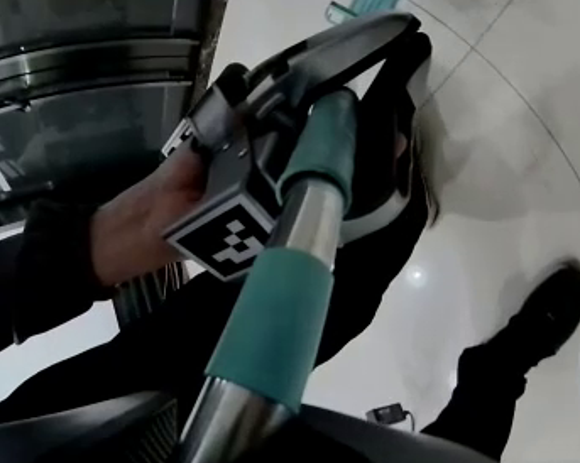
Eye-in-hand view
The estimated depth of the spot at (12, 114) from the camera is 74 centimeters.
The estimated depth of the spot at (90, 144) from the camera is 124 centimeters.
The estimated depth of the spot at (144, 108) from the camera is 129 centimeters.
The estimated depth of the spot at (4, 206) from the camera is 104 centimeters.
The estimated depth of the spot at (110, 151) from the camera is 138 centimeters.
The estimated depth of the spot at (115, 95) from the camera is 110 centimeters.
